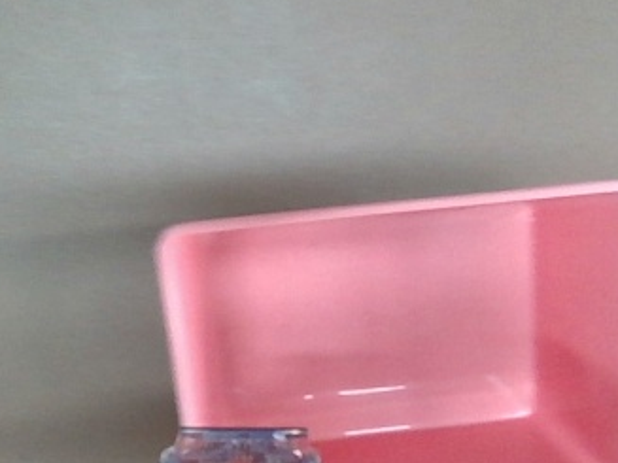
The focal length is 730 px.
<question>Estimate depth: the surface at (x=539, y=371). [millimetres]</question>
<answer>About 291 millimetres</answer>
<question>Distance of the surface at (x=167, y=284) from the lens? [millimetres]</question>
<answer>About 209 millimetres</answer>
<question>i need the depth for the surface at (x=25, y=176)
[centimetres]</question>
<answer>About 27.5 centimetres</answer>
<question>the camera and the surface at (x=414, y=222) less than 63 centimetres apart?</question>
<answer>Yep</answer>
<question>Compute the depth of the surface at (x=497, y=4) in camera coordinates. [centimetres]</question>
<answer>About 28.5 centimetres</answer>
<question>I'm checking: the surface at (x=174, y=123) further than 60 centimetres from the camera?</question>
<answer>Nope</answer>
